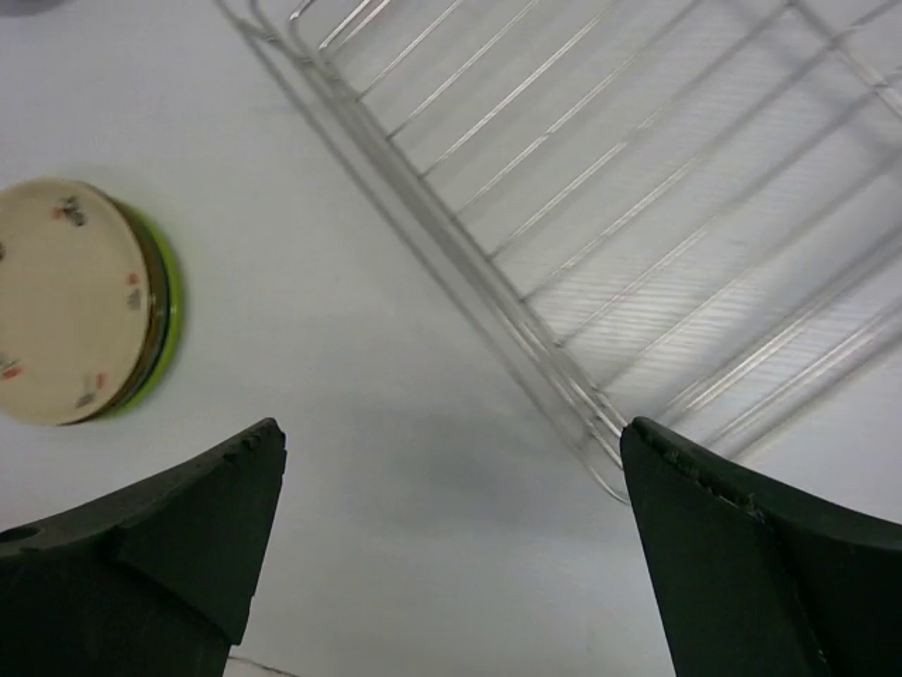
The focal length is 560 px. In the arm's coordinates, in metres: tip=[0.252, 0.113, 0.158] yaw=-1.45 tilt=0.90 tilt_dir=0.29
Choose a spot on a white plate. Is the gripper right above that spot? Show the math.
White plate: pixel (73, 271)
Going straight down, the gripper lands at: (517, 395)
Error right in the picture ≈ -0.277 m
Error up in the picture ≈ 0.079 m
Picture right, in the arm's axes = (cos(yaw), sin(yaw)) = (cos(-1.45), sin(-1.45)) = (0.121, -0.993)
Picture up, in the arm's axes = (-sin(yaw), cos(yaw)) = (0.993, 0.121)
Move = error right * picture right + error up * picture up = -0.277 * (0.121, -0.993) + 0.079 * (0.993, 0.121) = (0.045, 0.285) m
Goal = tip + move = (0.252, 0.113) + (0.045, 0.285) = (0.297, 0.398) m
Length of the move = sqrt(0.045^2 + 0.285^2) = 0.289 m
Lined up (within 0.02 m)? 0.289 >= 0.02, so no
